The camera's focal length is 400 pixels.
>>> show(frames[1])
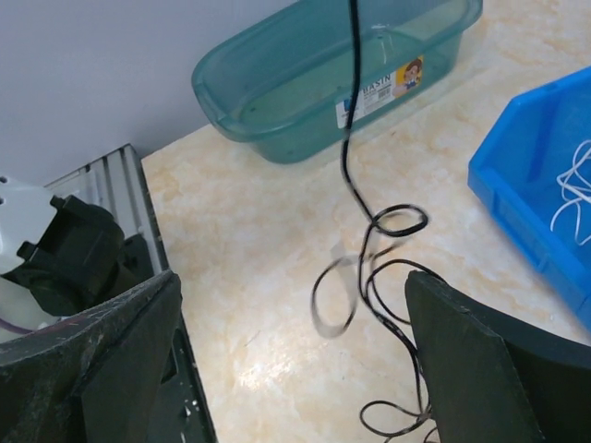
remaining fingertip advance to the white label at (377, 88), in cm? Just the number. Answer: 34.2
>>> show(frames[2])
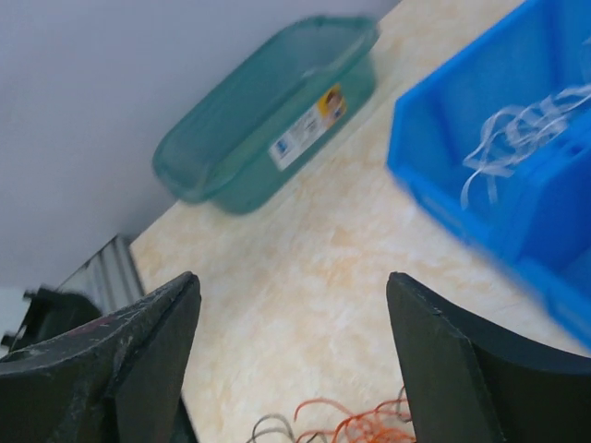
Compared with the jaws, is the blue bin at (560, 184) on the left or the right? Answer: right
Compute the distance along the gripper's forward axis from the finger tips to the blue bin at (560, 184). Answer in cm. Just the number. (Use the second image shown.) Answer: 9.8
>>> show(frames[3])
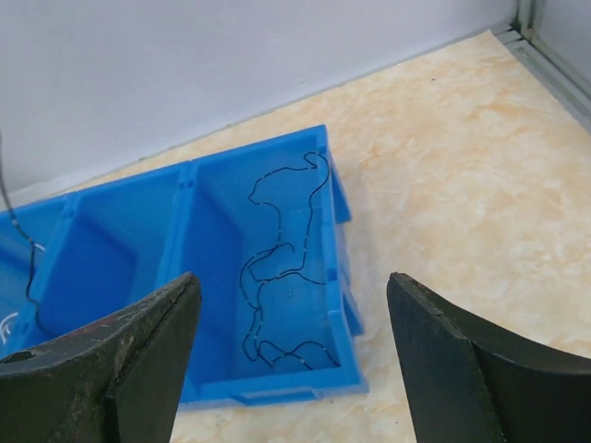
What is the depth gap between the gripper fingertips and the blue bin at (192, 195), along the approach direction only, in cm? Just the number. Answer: 20.1
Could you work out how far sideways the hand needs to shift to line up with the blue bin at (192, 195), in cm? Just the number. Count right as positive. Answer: -11.0
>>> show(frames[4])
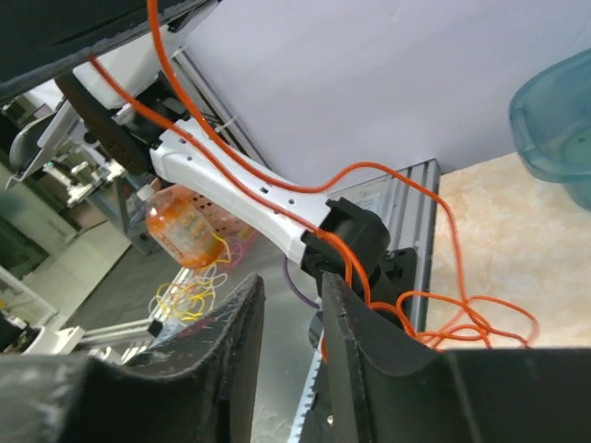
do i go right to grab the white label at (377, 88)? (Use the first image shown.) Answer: Yes
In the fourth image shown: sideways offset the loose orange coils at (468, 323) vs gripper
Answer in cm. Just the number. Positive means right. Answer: +16.9
